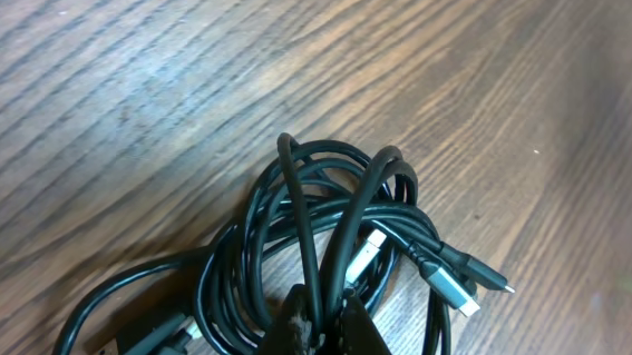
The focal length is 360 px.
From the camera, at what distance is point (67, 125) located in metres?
0.14

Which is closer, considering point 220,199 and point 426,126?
point 220,199

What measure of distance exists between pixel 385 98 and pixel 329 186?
0.06 meters

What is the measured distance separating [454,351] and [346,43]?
177 millimetres

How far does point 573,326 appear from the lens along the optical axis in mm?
236

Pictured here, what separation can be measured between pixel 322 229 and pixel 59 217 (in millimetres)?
99

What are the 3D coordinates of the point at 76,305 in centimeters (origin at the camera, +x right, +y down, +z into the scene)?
(-8.9, 4.8, 13.7)

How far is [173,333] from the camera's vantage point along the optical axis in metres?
0.14

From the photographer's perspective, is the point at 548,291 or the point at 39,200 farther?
the point at 548,291

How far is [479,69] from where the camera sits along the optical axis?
20.5 centimetres

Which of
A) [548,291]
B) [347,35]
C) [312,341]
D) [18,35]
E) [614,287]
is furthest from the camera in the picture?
[614,287]

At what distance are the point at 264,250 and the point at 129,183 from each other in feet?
0.20

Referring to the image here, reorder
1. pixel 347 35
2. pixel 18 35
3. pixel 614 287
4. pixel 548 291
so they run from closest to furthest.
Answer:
pixel 18 35
pixel 347 35
pixel 548 291
pixel 614 287

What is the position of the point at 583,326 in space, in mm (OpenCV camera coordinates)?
(185, 103, 240)

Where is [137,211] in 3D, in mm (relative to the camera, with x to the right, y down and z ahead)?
(-70, 14, 145)

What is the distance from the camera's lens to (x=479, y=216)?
0.676ft

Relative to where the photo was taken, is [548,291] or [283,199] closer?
[283,199]

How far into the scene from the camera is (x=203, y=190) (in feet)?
0.50

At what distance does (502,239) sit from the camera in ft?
0.70

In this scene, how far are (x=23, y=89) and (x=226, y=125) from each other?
7.1 centimetres

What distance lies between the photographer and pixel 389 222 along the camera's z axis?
0.15m

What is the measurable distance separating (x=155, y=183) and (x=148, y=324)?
5.4 cm

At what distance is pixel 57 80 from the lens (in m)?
0.14
